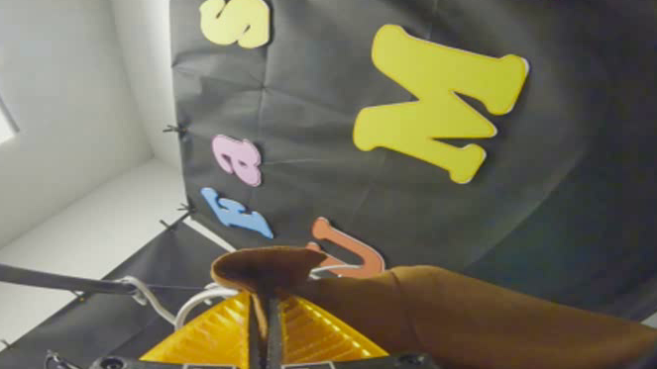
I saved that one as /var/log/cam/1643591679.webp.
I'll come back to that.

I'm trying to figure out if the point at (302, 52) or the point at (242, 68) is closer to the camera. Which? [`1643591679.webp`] The point at (302, 52).
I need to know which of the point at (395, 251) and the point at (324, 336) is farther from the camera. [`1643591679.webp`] The point at (395, 251).
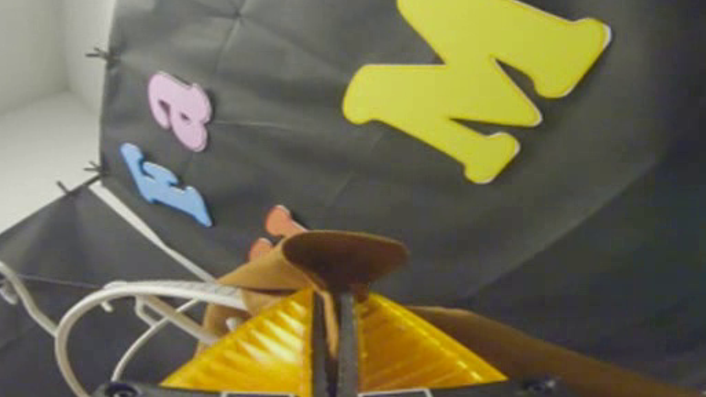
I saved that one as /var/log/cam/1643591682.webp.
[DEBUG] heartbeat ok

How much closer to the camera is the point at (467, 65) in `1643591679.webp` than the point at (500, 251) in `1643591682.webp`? 27.7cm.
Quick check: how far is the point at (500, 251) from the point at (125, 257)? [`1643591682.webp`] 103.3cm.
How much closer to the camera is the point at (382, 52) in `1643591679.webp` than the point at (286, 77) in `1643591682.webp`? 16.6cm.
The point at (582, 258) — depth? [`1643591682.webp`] 62.5cm.
